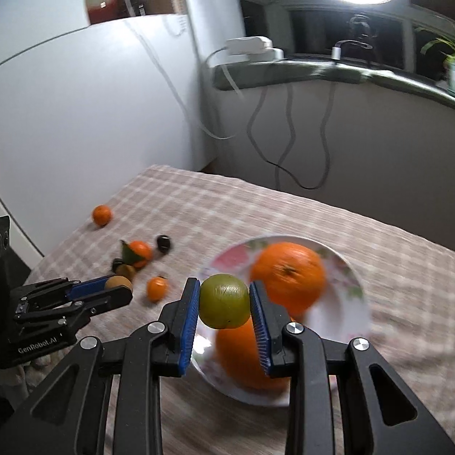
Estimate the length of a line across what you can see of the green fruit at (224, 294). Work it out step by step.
Physical span ~ 3.3 cm
Endpoints: (224, 273), (224, 329)
Span in pixels = 329 - 273 = 56 px
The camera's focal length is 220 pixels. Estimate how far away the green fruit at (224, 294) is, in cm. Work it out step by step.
Depth = focal length * physical span / span in pixels = 220 * 3.3 / 56 = 13.0 cm
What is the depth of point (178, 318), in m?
0.085
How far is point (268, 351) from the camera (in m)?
0.071
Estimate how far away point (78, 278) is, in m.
0.292
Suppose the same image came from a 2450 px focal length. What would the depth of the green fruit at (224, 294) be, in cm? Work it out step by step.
Depth = focal length * physical span / span in pixels = 2450 * 3.3 / 56 = 144.4 cm
